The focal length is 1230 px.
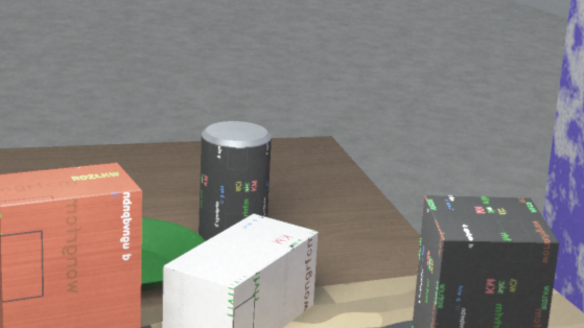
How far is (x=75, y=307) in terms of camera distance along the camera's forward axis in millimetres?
922

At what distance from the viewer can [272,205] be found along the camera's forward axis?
1.314 m

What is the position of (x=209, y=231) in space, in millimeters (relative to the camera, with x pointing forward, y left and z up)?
(1169, 78, -64)

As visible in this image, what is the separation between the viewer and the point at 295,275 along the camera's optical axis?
1050 millimetres

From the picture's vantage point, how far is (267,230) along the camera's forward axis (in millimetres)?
1067

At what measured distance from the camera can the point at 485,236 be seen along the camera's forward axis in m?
0.727

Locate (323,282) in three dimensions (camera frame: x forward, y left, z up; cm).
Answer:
(114.2, -2.9, -11.0)

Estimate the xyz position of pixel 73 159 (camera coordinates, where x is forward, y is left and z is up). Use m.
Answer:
(1.414, 0.250, 0.005)

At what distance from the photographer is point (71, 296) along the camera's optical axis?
91.7 centimetres

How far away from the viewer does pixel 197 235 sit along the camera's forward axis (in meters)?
1.172

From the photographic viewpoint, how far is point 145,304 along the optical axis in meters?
1.083

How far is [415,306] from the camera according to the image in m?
0.809

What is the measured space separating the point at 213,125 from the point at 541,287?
0.503m
